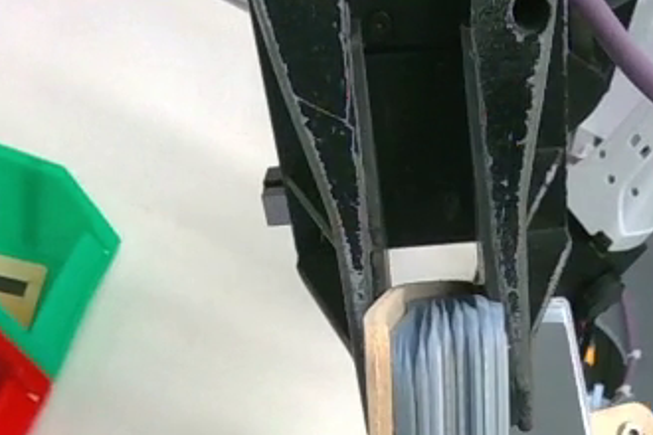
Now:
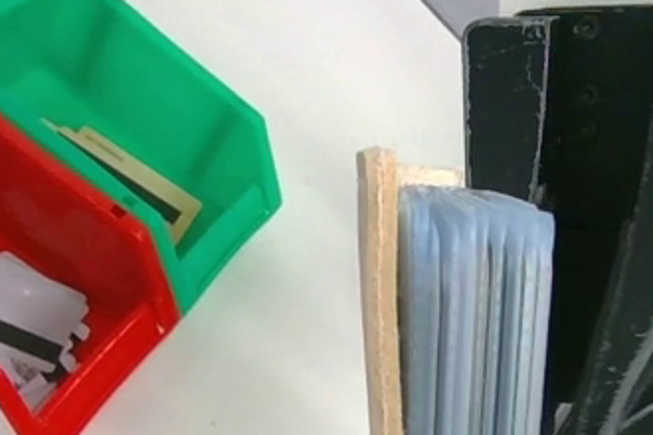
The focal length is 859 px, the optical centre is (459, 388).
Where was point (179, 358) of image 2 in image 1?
[69, 418]
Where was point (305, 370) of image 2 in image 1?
[198, 386]
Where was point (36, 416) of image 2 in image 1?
out of view
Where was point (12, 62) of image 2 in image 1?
out of view
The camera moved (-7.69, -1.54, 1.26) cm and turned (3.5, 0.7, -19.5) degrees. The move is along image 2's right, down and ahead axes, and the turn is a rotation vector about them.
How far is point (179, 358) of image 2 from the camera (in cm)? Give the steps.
Match in image 1: (69, 418)
Lens distortion: small
Without the rotation = (69, 418) rotated by (-3.5, -0.7, 19.5) degrees = (60, 335)
Disparity in x = 60 − 179 = -119 px
Pixels from centre = 60 − 459 = -399 px
Depth = (focal length × move right − pixels from centre × move ahead) / disparity = (859 × (-7.69) − (-399) × 1.26) / (-119) = (-6605.71 − (-502.74)) / (-119) = -6102.97 / (-119) = 51.3 cm
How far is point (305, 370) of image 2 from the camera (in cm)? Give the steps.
Match in image 1: (198, 386)
Lens distortion: small
Without the rotation = (198, 386) rotated by (-3.5, -0.7, 19.5) degrees = (194, 349)
Disparity in x = 194 − 305 = -111 px
Pixels from centre = 194 − 459 = -265 px
Depth = (focal length × move right − pixels from centre × move ahead) / disparity = (859 × (-7.69) − (-265) × 1.26) / (-111) = (-6605.71 − (-333.9)) / (-111) = -6271.81 / (-111) = 56.5 cm
